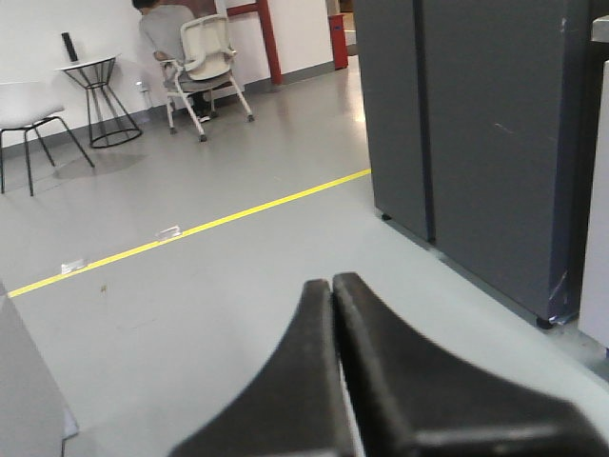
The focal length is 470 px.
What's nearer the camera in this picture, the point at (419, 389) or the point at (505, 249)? the point at (419, 389)
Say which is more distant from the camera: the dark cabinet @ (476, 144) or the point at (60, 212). the point at (60, 212)
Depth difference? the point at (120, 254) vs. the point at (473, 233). 73 cm
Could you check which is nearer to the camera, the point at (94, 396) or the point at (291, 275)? the point at (94, 396)
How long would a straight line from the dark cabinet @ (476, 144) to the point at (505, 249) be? 31 cm
